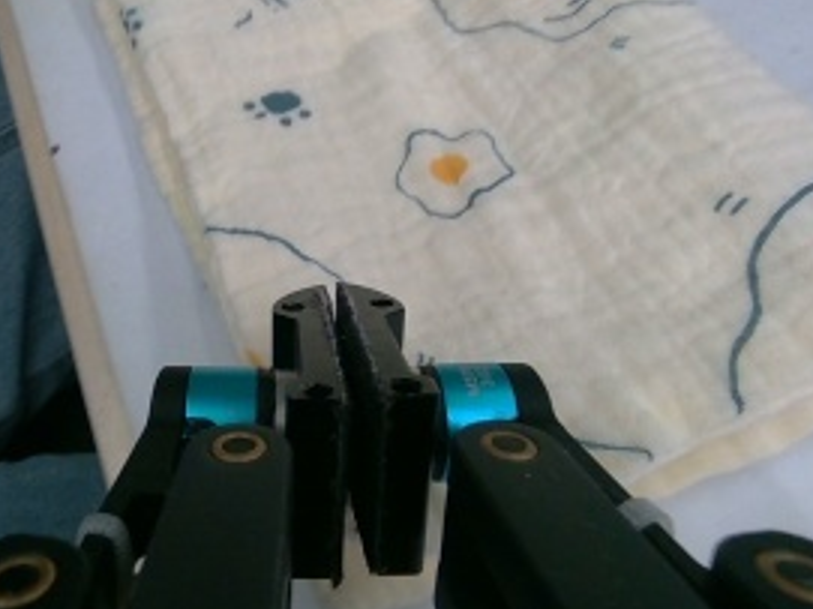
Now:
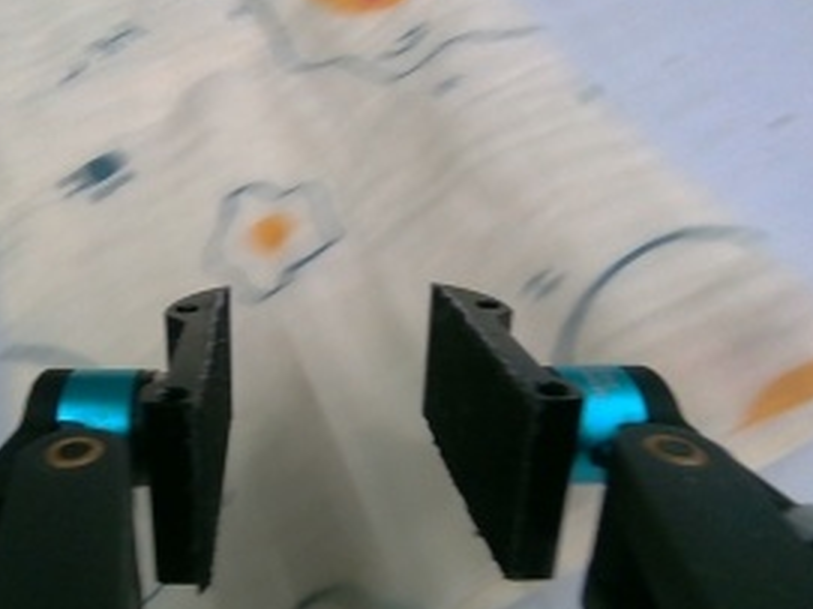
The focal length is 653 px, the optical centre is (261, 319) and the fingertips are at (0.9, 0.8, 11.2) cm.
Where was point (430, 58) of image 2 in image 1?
[598, 21]
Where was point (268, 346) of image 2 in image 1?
[461, 250]
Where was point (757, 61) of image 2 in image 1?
out of view
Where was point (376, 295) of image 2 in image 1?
[559, 214]
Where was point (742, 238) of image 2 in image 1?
out of view
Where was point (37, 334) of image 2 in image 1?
[236, 219]
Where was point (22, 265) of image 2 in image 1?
[213, 168]
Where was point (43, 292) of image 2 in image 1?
[237, 189]
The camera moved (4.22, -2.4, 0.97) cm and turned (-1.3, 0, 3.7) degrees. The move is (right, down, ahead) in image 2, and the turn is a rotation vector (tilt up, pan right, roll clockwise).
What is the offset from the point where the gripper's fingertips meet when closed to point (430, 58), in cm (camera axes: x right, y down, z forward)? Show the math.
In image 1: (598, 21)
Lens distortion: small
Without the rotation = (598, 21) rotated by (1.3, 0, -3.7) degrees = (581, -19)
Shift in x = 581 − 430 = 151 px
Pixels from centre = 581 − 261 = 320 px
Depth = (focal length × move right − pixels from centre × move ahead) / shift = (653 × 4.22 − 320 × 0.97) / 151 = (2755.66 − 310.4) / 151 = 2445.26 / 151 = 16.2 cm
Right of the camera = (x − centre x) × depth / focal length = (430 − 261) × 16.2 / 653 = 4.2 cm
Down from the camera = (y − centre y) × depth / focal length = (58 − 319) × 16.2 / 653 = -6.5 cm
Offset = (right, down, depth) − fingertips = (4.2, -6.5, 16.2) − (0.9, 0.8, 11.2) = (3.3, -7.3, 5.0) cm
Between the fingers? no
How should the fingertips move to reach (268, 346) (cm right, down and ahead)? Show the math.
In image 1: (461, 250)
Lens distortion: small
Without the rotation = (461, 250) rotated by (1.3, 0, -3.7) degrees = (456, 222)
Shift in x = 456 − 268 = 188 px
Pixels from centre = 456 − 261 = 195 px
Depth = (focal length × move right − pixels from centre × move ahead) / shift = (653 × 4.22 − 195 × 0.97) / 188 = (2755.66 − 189.15) / 188 = 2566.51 / 188 = 13.7 cm
Right of the camera = (x − centre x) × depth / focal length = (268 − 261) × 13.7 / 653 = 0.1 cm
Down from the camera = (y − centre y) × depth / focal length = (346 − 319) × 13.7 / 653 = 0.6 cm
Offset = (right, down, depth) − fingertips = (0.1, 0.6, 13.7) − (0.9, 0.8, 11.2) = (-0.8, -0.2, 2.5) cm
Between the fingers? no
